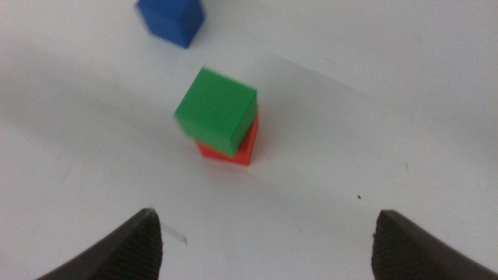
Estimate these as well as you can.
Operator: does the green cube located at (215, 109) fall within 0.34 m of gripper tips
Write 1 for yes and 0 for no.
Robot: 1
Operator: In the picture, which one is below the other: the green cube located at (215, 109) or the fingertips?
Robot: the fingertips
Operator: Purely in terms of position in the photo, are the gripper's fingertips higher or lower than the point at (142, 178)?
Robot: lower
